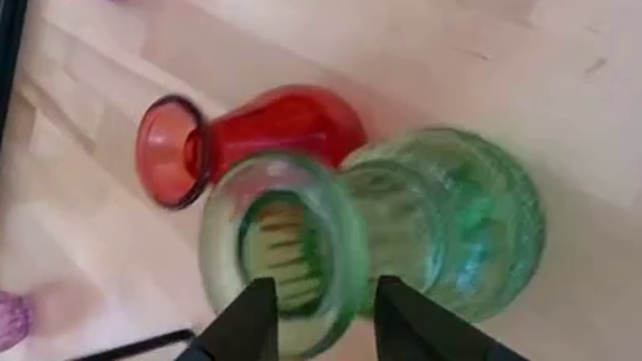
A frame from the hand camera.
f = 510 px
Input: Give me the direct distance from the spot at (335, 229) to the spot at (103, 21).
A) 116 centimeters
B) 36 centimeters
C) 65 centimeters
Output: B
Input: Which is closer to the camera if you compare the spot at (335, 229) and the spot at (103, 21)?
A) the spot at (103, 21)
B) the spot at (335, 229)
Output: B
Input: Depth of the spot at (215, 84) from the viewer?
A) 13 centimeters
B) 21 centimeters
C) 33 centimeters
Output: C
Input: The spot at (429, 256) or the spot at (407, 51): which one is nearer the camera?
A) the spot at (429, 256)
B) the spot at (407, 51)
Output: A
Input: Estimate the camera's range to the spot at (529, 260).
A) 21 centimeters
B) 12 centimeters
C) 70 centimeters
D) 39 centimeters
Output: A
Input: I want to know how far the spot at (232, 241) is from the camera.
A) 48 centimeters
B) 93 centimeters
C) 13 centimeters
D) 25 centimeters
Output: C
